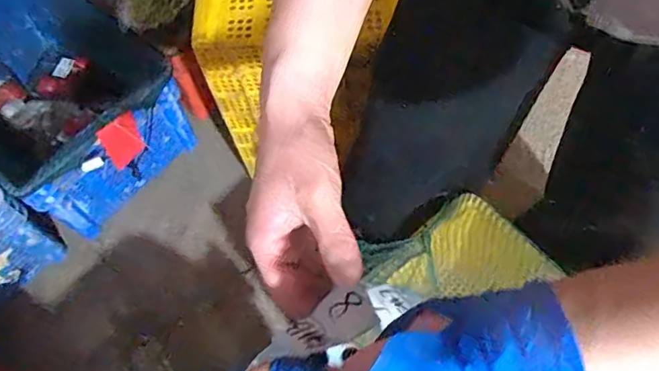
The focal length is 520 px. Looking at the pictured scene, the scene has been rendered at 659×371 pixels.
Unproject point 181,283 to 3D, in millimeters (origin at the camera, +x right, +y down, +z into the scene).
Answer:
(-341, 222, 1211)

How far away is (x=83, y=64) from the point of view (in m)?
1.475

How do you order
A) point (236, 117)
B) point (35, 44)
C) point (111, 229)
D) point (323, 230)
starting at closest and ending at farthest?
point (323, 230), point (236, 117), point (111, 229), point (35, 44)

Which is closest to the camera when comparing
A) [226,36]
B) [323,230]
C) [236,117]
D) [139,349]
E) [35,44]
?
[323,230]

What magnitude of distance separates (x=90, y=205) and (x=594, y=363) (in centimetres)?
114.1

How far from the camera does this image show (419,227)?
2.898 ft

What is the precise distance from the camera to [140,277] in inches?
47.28

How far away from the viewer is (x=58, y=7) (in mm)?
1420

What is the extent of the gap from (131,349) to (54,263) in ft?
0.866

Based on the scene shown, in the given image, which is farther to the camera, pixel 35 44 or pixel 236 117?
pixel 35 44

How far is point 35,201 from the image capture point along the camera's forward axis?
1016mm

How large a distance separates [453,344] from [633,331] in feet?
0.267

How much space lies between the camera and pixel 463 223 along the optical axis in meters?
0.887

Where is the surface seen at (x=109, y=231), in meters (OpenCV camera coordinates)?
(-0.530, 0.107, 1.253)

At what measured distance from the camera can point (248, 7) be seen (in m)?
0.836

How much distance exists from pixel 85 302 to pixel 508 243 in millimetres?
890

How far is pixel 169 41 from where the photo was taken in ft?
3.595

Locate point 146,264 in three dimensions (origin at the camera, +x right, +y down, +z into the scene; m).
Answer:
(-0.427, 0.180, 1.219)

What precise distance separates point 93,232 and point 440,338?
1.152 m

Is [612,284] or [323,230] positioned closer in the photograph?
[612,284]

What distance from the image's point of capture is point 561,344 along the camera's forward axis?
24.7 centimetres

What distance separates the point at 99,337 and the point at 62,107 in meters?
0.606

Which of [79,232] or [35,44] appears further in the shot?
[35,44]
